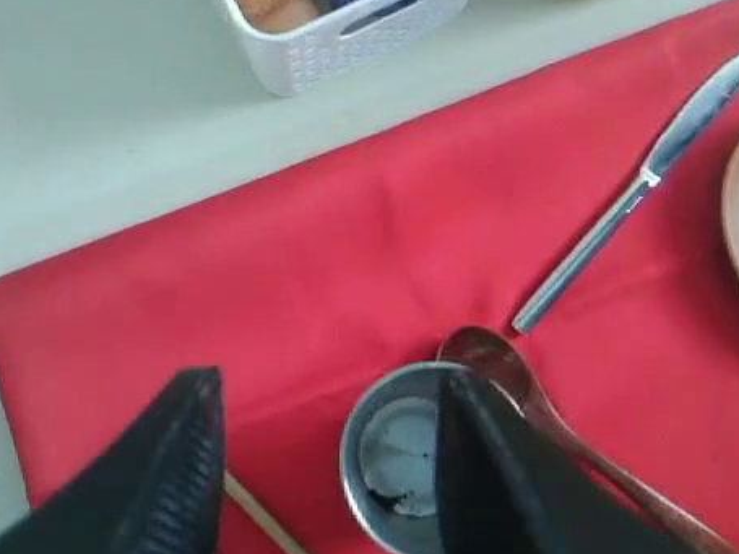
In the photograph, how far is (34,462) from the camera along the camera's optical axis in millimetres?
372

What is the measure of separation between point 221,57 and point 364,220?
126 mm

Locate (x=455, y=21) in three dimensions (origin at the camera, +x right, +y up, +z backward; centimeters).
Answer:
(4.9, 14.4, -44.5)

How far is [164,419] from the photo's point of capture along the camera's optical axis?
0.319 ft

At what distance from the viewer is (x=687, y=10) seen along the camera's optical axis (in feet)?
1.485

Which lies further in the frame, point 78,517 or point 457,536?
point 457,536

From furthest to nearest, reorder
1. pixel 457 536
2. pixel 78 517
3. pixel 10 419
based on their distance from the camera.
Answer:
pixel 10 419
pixel 457 536
pixel 78 517

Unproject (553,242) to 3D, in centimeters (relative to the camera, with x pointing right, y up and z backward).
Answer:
(9.5, 1.8, -42.0)

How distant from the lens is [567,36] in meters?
0.447

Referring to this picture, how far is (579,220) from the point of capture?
16.66 inches

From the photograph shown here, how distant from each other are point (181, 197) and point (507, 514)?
356mm

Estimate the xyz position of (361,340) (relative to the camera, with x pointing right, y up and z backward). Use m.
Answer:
(-0.004, -0.031, -0.403)

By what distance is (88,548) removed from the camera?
0.072 meters

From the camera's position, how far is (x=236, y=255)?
39.4 cm

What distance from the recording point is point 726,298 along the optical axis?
1.380 feet

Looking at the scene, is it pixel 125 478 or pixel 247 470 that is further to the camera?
pixel 247 470

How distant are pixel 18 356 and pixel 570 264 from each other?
0.275 meters

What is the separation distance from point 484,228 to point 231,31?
0.583 ft

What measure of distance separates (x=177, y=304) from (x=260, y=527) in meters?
0.111

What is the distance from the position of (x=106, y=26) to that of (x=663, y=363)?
34.5 centimetres

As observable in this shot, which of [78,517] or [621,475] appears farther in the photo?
[621,475]

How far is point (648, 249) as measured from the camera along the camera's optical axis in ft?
1.391

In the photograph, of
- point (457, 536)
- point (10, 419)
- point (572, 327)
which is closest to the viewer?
point (457, 536)
